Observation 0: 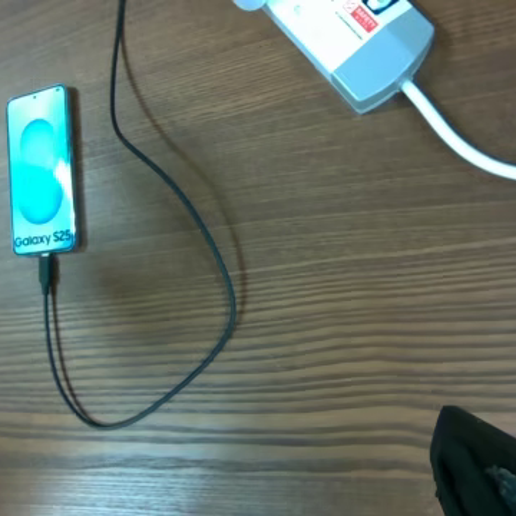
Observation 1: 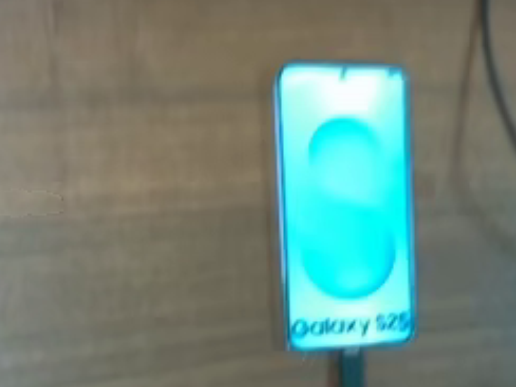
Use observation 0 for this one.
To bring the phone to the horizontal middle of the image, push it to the right.
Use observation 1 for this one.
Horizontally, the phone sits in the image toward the right.
